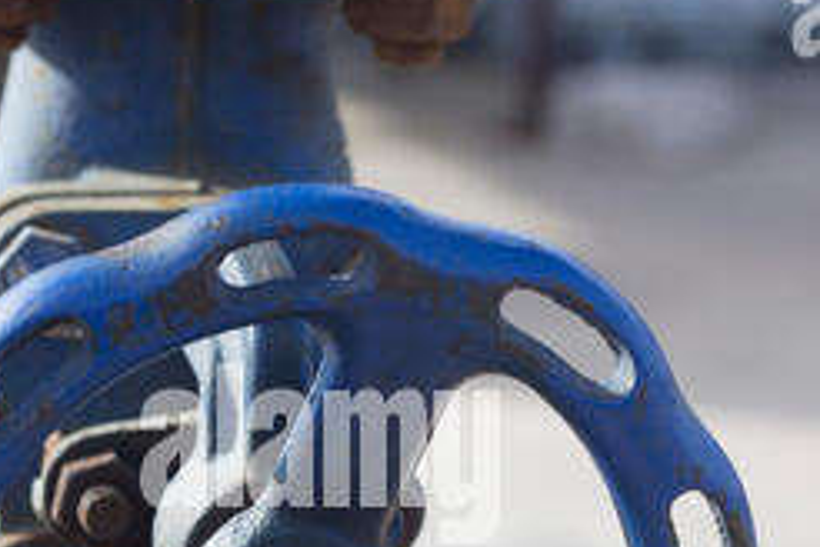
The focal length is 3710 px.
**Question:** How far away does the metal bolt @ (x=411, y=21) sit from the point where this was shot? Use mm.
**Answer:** 903 mm

